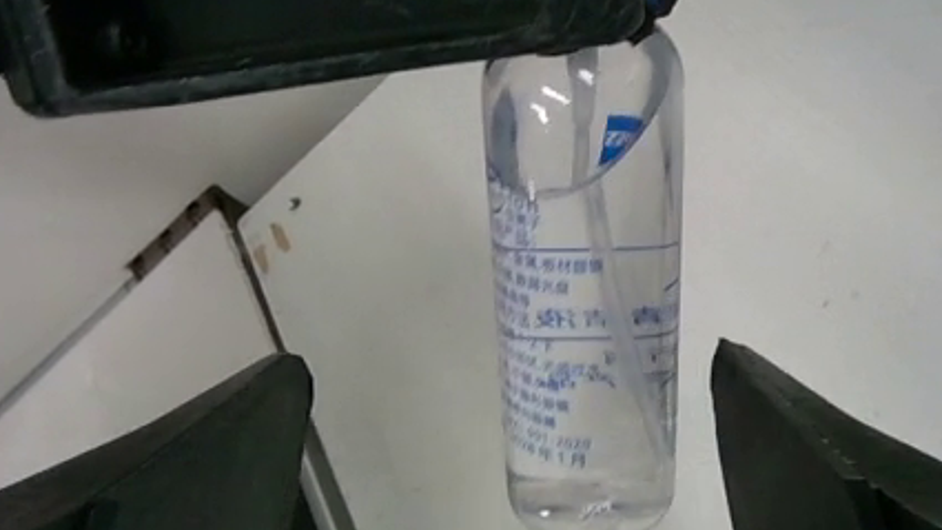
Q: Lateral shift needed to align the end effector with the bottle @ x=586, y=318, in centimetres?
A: right 1.2
